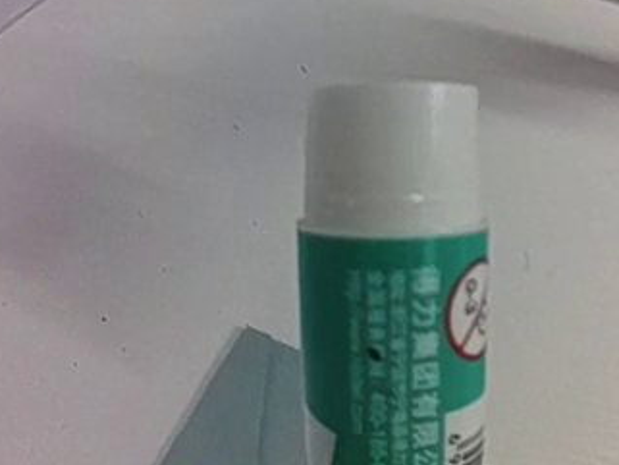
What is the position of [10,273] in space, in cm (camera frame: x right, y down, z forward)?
(-20.4, 3.1, 41.7)

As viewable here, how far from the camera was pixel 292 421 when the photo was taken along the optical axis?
1.130 feet

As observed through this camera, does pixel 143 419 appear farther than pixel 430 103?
Yes

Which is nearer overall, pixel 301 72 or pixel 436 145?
pixel 436 145

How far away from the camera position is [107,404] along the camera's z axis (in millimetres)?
355

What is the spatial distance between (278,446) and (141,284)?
0.457ft

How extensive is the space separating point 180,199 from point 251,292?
96mm

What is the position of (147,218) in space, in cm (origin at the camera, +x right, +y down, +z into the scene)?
(-11.1, -0.8, 44.4)

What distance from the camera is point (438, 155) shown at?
59 millimetres

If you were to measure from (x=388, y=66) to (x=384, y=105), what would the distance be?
50.5 centimetres

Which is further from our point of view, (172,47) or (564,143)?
(172,47)

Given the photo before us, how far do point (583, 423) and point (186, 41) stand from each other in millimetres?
462

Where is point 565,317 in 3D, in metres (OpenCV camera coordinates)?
(0.154, 0.054, 0.376)

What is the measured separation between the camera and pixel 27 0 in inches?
26.48

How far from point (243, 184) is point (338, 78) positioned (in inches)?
5.46

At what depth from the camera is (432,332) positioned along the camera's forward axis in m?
0.06

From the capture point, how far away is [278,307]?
1.290 ft

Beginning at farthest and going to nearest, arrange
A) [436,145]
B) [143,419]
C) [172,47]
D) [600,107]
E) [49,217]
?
1. [172,47]
2. [600,107]
3. [49,217]
4. [143,419]
5. [436,145]

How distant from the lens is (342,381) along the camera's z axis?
62mm

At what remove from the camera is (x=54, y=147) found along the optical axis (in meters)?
0.49

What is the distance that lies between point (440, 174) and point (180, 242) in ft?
1.26

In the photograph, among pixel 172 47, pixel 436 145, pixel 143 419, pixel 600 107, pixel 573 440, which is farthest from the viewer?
pixel 172 47

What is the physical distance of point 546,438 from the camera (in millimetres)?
326
